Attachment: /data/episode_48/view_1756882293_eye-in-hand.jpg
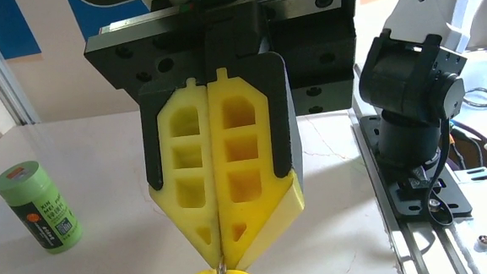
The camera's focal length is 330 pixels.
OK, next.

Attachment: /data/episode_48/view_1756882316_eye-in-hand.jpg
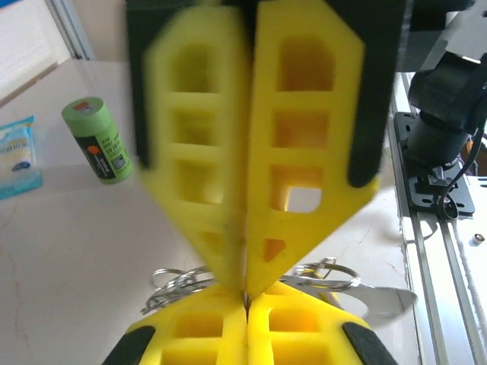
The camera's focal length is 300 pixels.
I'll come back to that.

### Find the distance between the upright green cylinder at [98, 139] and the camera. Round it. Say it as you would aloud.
Thirty-six centimetres

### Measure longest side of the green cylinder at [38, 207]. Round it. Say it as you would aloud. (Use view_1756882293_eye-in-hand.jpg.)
Twelve centimetres

